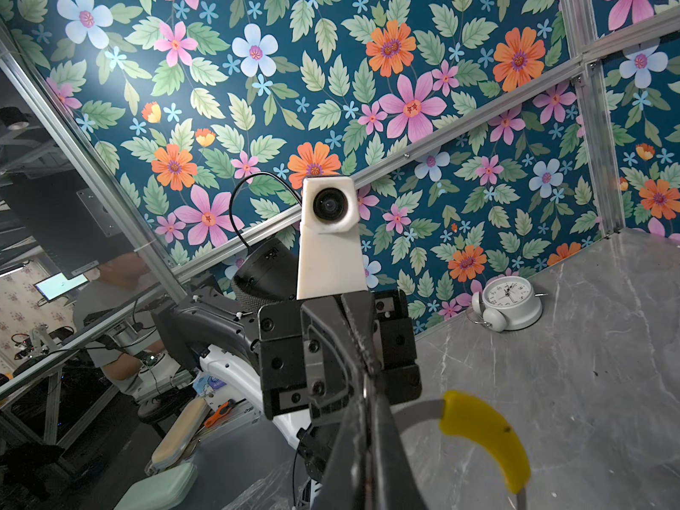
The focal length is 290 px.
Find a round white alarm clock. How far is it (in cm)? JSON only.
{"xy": [508, 307], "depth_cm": 59.0}
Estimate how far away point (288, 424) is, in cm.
41.9
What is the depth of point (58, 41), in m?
0.53
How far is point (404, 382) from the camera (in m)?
0.19
